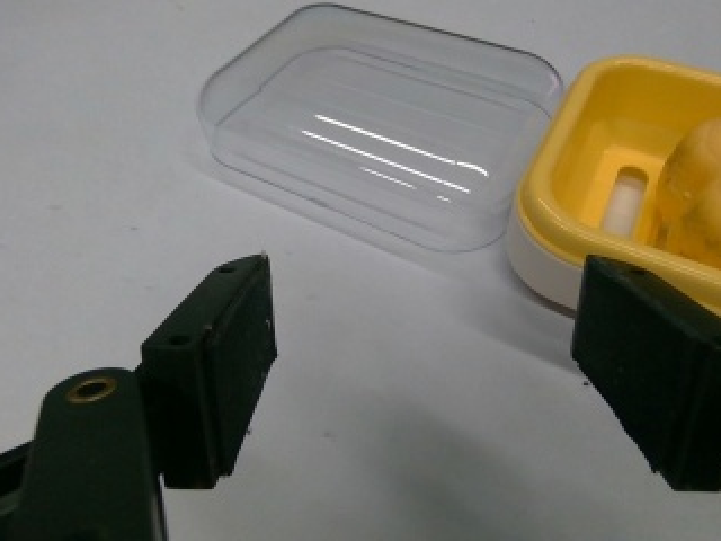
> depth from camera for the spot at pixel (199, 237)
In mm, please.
178
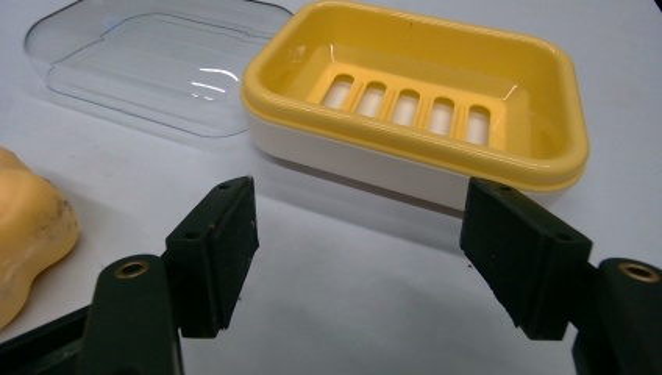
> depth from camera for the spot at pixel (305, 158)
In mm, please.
137
